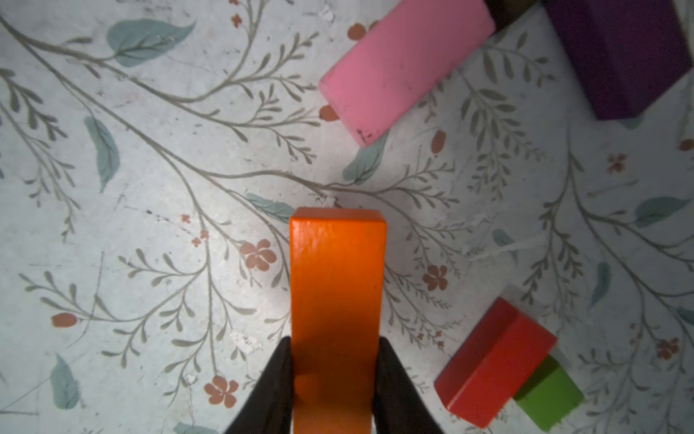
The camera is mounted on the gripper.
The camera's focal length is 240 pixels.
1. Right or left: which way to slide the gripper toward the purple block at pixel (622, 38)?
right
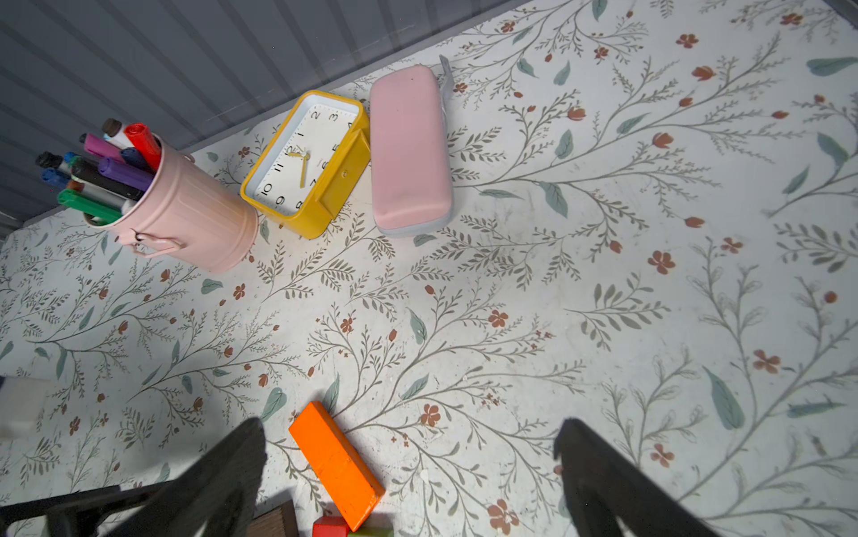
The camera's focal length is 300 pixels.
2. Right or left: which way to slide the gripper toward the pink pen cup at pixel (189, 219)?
left
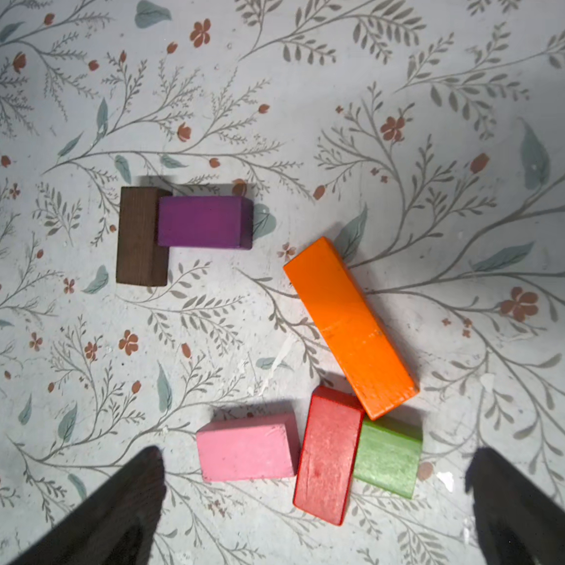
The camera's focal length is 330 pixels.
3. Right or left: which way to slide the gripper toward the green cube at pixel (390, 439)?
right
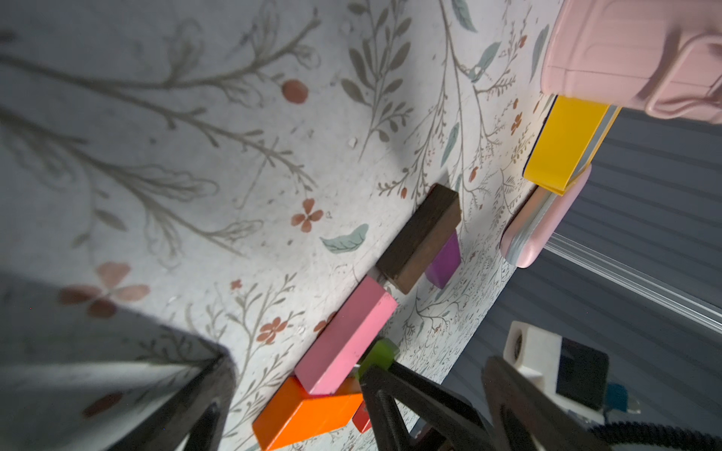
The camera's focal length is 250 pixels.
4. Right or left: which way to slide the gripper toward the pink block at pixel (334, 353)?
left
